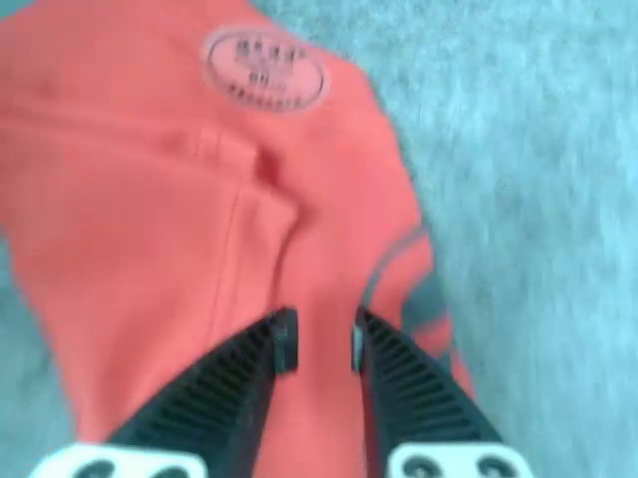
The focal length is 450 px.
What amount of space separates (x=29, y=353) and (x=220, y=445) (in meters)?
0.112

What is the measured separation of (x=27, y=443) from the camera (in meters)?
0.161

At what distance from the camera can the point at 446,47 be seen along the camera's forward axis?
0.166 metres

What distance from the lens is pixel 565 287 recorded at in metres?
0.188

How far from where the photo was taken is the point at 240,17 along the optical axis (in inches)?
6.04

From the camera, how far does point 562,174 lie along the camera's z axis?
0.180 m

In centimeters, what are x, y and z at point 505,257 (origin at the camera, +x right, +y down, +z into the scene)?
(7.6, 0.9, 18.1)

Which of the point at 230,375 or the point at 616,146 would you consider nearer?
the point at 230,375

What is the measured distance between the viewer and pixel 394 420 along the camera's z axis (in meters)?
0.085

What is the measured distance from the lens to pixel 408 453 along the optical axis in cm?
7.5

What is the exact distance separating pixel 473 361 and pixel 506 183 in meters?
0.073

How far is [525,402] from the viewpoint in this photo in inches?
7.57

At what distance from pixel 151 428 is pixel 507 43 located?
17.1cm

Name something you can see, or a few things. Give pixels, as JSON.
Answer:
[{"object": "red shirt", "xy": [150, 199]}]

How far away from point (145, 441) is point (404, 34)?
150 millimetres

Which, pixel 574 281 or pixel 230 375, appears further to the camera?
pixel 574 281

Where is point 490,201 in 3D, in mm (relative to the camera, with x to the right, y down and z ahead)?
(69, -13, 177)
